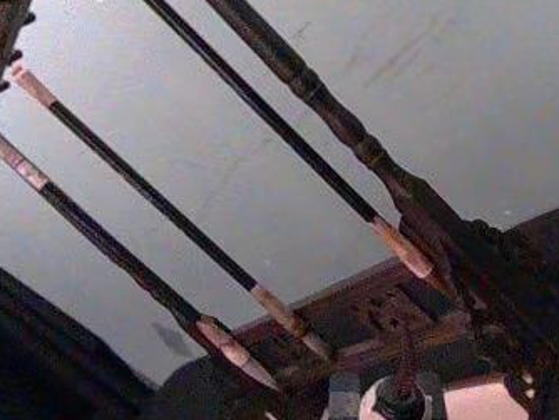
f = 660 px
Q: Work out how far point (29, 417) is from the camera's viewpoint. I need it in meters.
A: I'd estimate 1.094 m.
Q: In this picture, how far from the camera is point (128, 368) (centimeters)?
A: I'd estimate 116.7 cm.
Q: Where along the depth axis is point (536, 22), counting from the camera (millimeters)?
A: It's about 380 mm away.
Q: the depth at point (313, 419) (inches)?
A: Roughly 20.6 in from the viewpoint.
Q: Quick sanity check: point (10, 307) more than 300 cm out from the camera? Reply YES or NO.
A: NO
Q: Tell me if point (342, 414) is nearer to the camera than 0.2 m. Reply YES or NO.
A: YES
